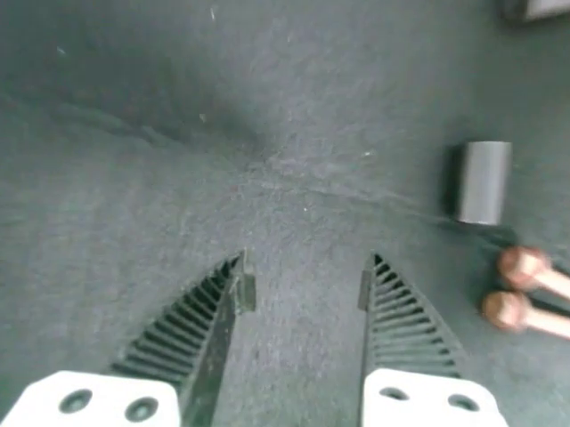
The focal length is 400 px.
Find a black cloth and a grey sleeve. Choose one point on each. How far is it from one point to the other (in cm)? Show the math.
Black cloth: at (134, 133), depth: about 16.4 cm
Grey sleeve: at (483, 182), depth: about 16.0 cm
Difference across the image: about 14.0 cm
Depth difference = 16.4 - 16.0 = 0.4 cm
Total distance = sqrt(difference across the image^2 + depth difference^2) = sqrt(14.0^2 + 0.4^2) = 14.0 cm
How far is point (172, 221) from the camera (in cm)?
16.8
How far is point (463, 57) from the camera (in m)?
0.167
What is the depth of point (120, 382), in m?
0.076
